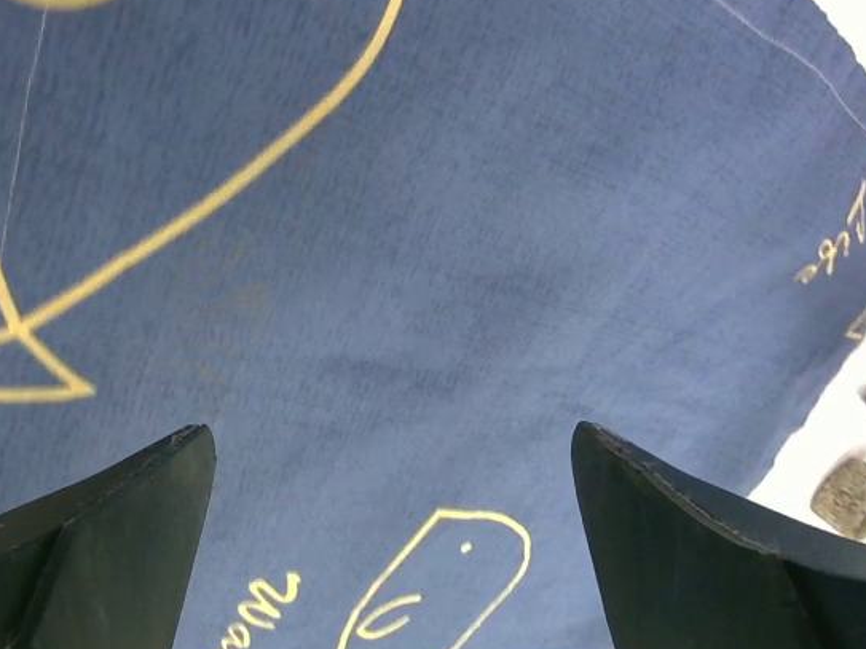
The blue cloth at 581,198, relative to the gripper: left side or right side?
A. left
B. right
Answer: B
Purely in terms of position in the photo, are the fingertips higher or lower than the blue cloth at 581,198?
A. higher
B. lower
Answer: B
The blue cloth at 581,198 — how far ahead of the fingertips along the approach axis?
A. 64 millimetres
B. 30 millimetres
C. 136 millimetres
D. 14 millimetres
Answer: C
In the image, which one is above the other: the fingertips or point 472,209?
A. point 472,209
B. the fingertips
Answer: A
